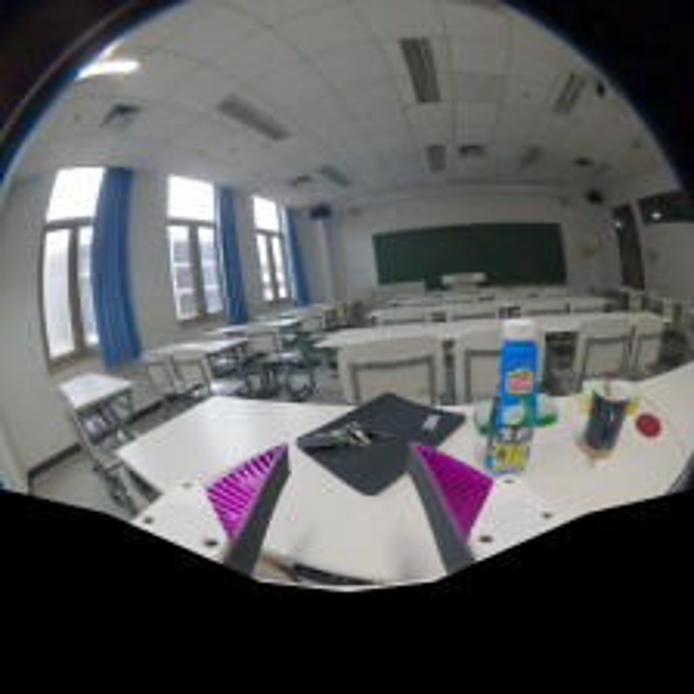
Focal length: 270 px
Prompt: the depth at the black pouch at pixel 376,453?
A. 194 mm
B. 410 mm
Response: B.

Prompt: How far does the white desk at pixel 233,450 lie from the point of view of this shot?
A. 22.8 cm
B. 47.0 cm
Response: B.

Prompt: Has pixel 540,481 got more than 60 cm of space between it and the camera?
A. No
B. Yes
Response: A.

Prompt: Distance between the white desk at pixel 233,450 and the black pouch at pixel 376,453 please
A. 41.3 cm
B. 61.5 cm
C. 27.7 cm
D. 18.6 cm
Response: C.

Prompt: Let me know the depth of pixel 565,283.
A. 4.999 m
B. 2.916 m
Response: A.

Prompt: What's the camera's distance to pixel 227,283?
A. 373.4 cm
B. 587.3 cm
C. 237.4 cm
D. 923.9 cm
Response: A.

